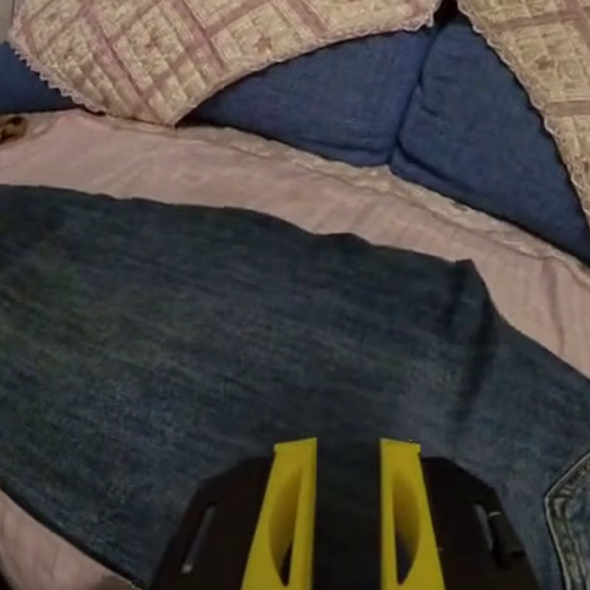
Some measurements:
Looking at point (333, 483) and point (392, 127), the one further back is point (392, 127).
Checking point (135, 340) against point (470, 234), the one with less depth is point (135, 340).
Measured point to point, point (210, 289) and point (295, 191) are 12.4 in apart.
